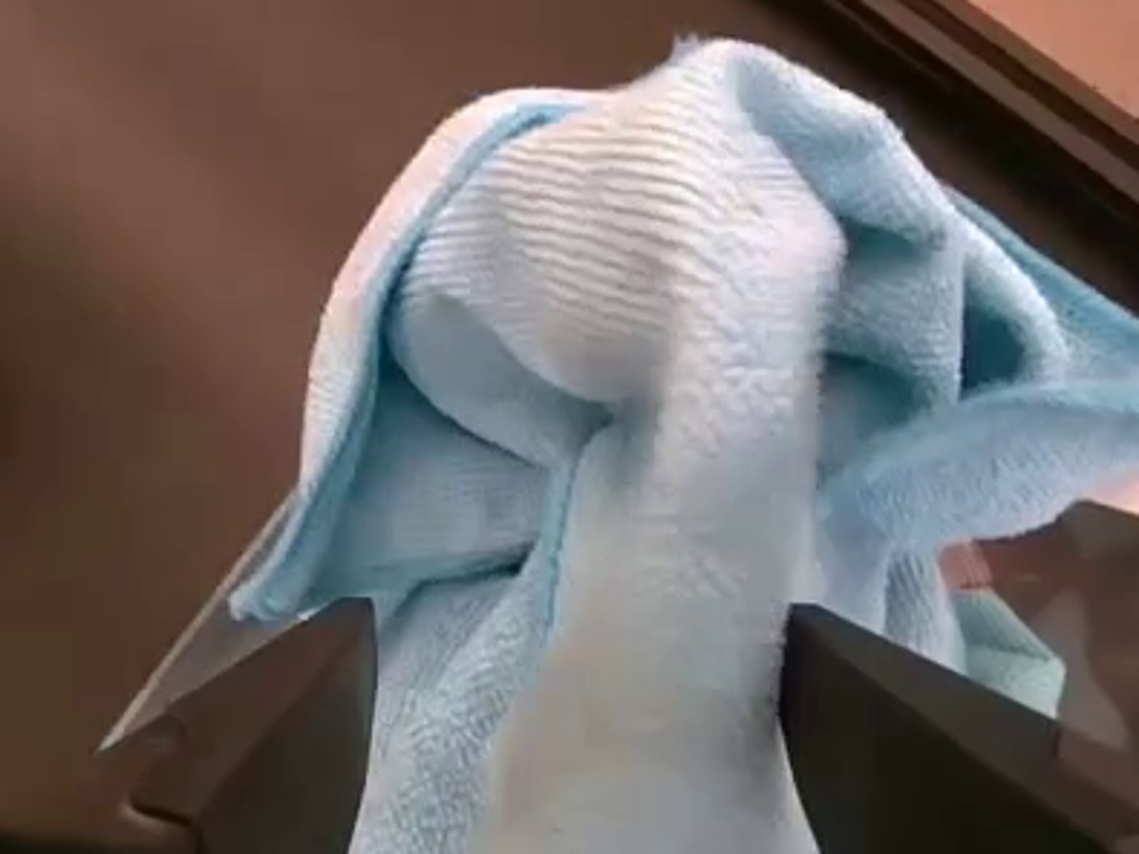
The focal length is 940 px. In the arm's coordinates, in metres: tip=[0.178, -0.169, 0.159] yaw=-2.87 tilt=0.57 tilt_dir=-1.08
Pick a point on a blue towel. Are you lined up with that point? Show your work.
Blue towel: pixel (713, 373)
Where the gripper would land: (588, 636)
Error right in the picture ~ 0.016 m
Error up in the picture ~ 0.030 m
Picture right, in the arm's axes = (cos(yaw), sin(yaw)) = (cos(-2.87), sin(-2.87)) = (-0.963, -0.268)
Picture up, in the arm's axes = (-sin(yaw), cos(yaw)) = (0.268, -0.963)
Move = error right * picture right + error up * picture up = 0.016 * (-0.963, -0.268) + 0.030 * (0.268, -0.963) = (-0.007, -0.033) m
Goal = tip + move = (0.178, -0.169) + (-0.007, -0.033) = (0.171, -0.202) m
Distance to move = sqrt((-0.007)**2 + (-0.033)**2) = 0.034 m
Lined up (within 0.02 m)? 0.034 >= 0.02, so no
